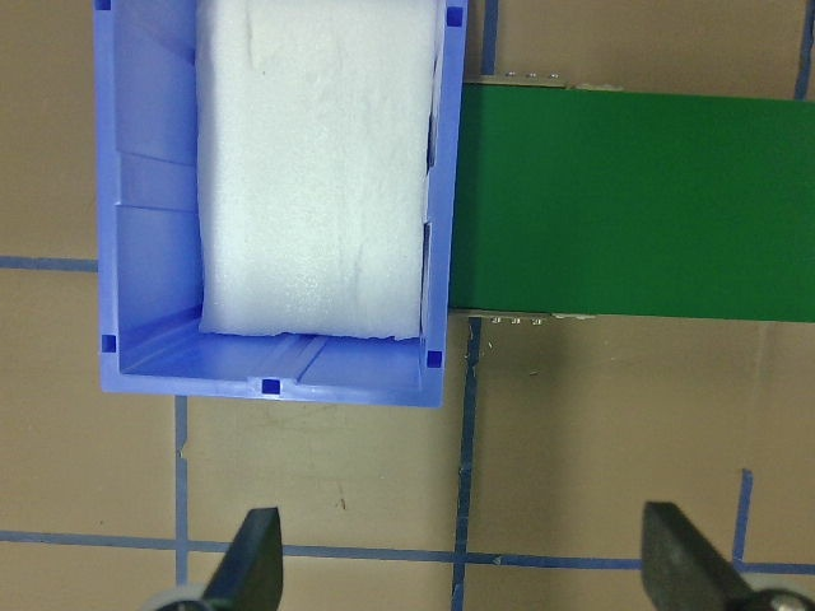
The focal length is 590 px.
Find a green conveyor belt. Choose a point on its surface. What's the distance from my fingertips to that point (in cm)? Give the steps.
Where the fingertips would meet: pixel (456, 519), depth ~ 16.0 cm
Green conveyor belt: pixel (650, 204), depth ~ 39.8 cm
Forward = object depth - fingertip depth = 39.8 - 16.0 = 23.8 cm
Right of the fingertips ~ 14.9 cm
Down from the fingertips ~ -12.7 cm
Straight-line distance = sqrt(forward**2 + right**2 + down**2) = sqrt(23.8**2 + 14.9**2 + (-12.7)**2) = 30.8 cm
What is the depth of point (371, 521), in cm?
50.6
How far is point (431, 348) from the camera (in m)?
0.34
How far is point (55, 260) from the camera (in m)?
0.47
